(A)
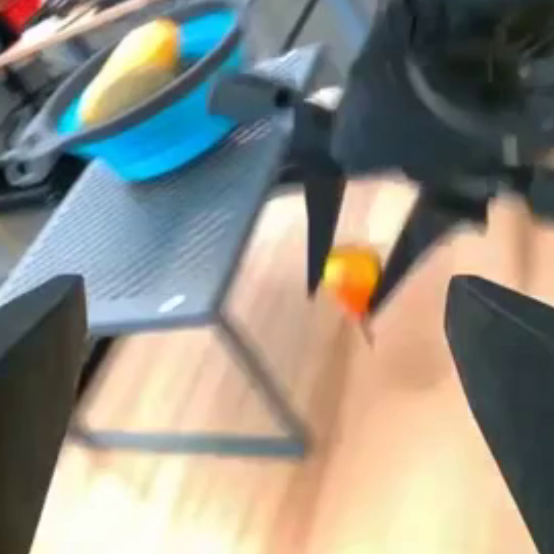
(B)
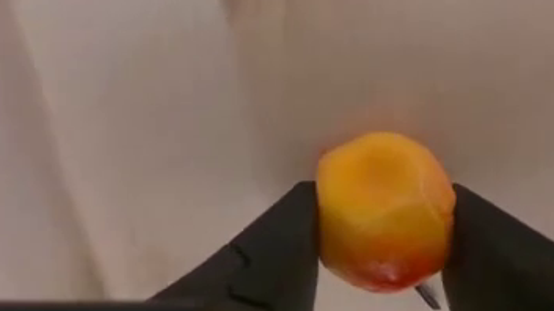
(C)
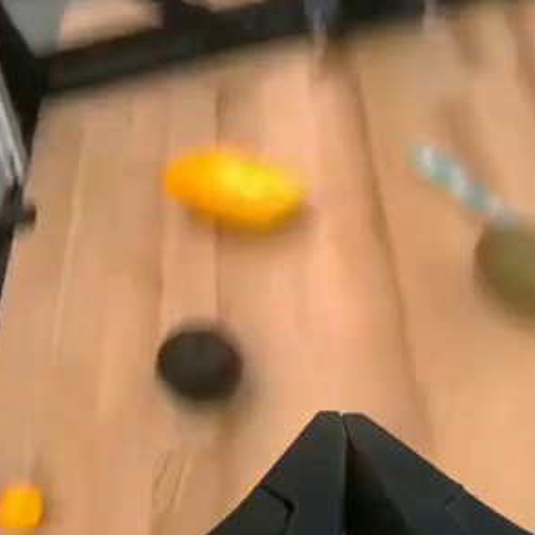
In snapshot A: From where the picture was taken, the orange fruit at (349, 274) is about 331 millimetres away.
